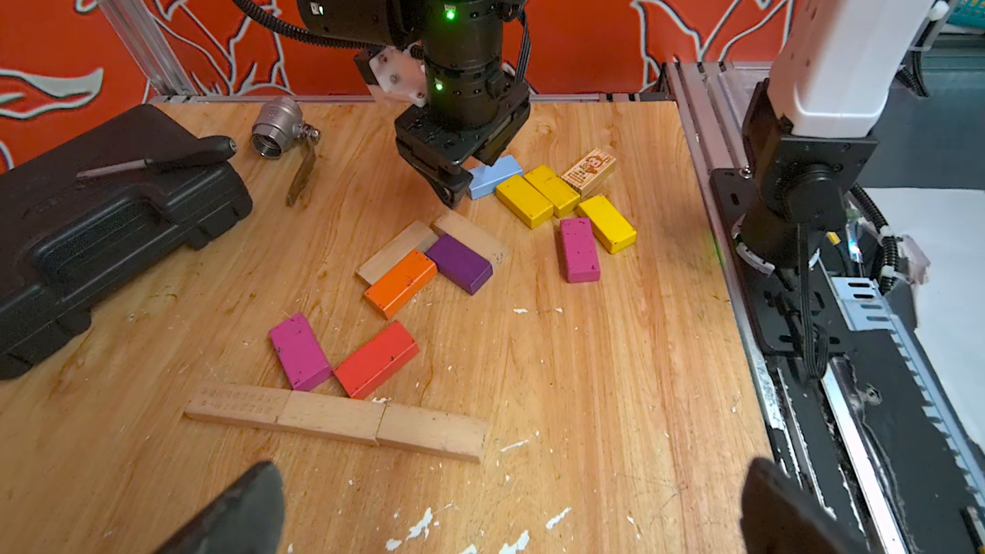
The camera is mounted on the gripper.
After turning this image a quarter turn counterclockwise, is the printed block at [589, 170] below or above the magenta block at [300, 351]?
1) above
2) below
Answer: 1
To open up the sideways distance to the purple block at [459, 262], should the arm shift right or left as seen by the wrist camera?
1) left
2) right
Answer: 2
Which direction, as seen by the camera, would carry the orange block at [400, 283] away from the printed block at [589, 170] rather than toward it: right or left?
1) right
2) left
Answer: 2
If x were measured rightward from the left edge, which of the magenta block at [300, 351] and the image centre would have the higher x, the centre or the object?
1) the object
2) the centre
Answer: 2
